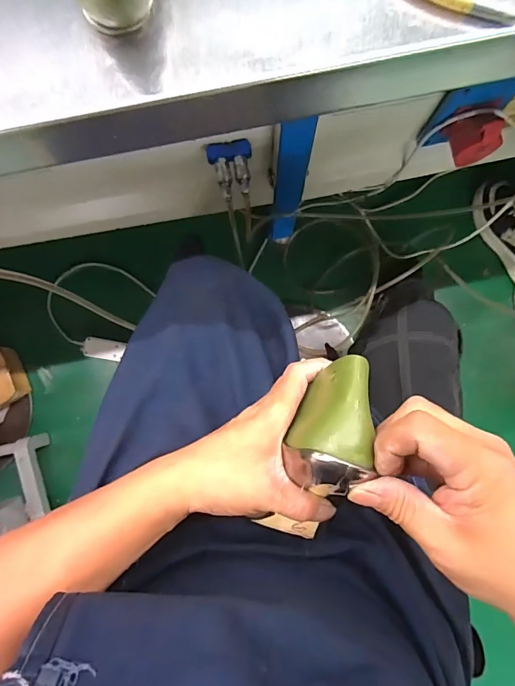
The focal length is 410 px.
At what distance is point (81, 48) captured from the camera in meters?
0.283

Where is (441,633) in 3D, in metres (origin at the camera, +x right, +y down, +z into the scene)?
(0.160, 0.253, 0.354)

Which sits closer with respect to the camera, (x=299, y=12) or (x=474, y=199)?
(x=299, y=12)

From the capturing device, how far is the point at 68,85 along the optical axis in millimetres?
279

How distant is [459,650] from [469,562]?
215 mm

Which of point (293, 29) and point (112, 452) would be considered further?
point (112, 452)

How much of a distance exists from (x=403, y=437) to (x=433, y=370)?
0.267 m

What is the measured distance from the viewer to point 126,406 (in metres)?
0.423

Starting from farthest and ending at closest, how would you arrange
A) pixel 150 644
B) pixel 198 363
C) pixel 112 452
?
1. pixel 198 363
2. pixel 112 452
3. pixel 150 644

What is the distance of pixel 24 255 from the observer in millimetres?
967

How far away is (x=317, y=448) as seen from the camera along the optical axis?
25.3 centimetres

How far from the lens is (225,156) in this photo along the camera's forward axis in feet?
2.006

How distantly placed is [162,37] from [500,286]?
0.979m

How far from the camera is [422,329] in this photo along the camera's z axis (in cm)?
47.7

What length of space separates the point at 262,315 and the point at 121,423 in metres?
0.208

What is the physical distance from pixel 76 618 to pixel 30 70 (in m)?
0.342

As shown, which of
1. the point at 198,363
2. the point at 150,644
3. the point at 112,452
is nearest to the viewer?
the point at 150,644

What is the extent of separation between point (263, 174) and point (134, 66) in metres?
0.441

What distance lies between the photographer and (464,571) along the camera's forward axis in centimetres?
21.9

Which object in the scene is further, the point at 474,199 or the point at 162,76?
the point at 474,199

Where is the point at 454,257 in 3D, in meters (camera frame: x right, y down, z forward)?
(0.486, -0.212, 1.006)

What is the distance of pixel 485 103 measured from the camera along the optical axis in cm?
60.0

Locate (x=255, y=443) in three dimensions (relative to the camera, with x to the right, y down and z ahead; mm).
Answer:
(-1, 72, 292)
